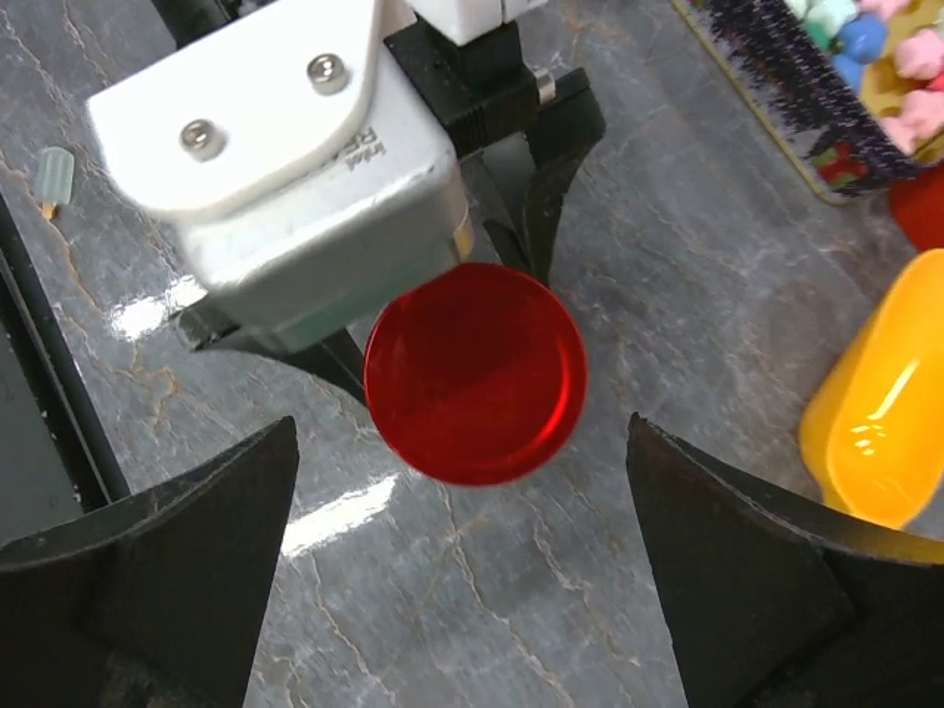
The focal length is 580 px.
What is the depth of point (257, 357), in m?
0.285
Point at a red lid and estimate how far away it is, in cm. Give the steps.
Pixel: (477, 360)
Edge pixels: (379, 431), (575, 325)
Size in the image = √((575 - 379)² + (431 - 325)²) = 223 px
Physical size ≈ 6.2 cm
Depth = focal length × physical size / size in the image = 580 × 6.2 / 223 = 16.1 cm
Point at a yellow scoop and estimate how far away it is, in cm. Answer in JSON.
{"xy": [873, 421], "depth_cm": 26.9}
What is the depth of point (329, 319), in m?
0.095
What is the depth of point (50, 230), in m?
0.283
